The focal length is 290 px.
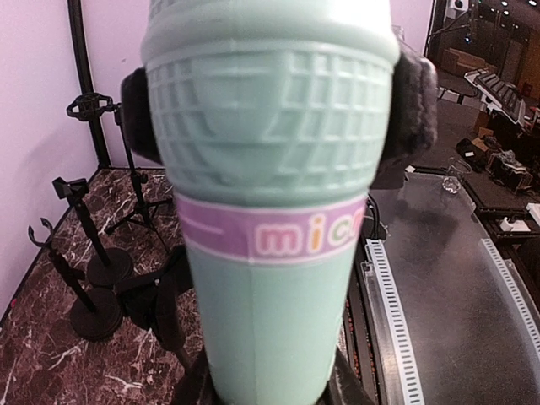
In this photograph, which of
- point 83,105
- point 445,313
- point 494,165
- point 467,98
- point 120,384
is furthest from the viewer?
point 494,165

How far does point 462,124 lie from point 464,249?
12.083 ft

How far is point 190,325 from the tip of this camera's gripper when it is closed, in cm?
44.0

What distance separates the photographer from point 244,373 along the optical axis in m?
0.06

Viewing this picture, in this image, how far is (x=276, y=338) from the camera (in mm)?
56

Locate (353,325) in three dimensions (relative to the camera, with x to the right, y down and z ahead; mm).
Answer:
(166, 224, 486)

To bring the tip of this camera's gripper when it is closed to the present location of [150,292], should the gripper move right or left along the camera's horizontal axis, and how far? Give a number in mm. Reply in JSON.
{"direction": "left", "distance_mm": 80}

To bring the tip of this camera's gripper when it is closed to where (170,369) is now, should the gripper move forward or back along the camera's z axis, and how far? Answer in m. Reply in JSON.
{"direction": "forward", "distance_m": 0.315}

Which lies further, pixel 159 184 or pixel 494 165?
pixel 494 165

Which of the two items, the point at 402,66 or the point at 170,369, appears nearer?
the point at 402,66

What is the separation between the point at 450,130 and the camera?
3.22 meters

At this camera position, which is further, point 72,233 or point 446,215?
point 446,215

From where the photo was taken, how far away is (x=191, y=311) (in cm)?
50.0

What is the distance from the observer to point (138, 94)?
0.05 meters

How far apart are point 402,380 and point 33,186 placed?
0.90m

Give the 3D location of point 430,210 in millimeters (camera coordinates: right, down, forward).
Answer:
(486, 19, 745)

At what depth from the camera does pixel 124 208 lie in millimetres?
711

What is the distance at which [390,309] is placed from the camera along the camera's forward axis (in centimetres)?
50.5

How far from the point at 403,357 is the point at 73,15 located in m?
1.15

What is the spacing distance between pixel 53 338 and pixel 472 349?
2.665 ft

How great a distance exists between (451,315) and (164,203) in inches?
28.56

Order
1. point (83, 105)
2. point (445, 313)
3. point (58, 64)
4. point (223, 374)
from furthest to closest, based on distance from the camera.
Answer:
1. point (58, 64)
2. point (445, 313)
3. point (83, 105)
4. point (223, 374)

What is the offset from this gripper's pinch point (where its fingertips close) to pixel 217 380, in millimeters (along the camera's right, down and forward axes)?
(-15, -7, -26)

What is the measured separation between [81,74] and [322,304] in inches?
37.63

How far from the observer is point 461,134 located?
10.169ft

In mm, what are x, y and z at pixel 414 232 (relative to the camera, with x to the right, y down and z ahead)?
(389, 73, 673)

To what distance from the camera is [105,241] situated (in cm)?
61.7
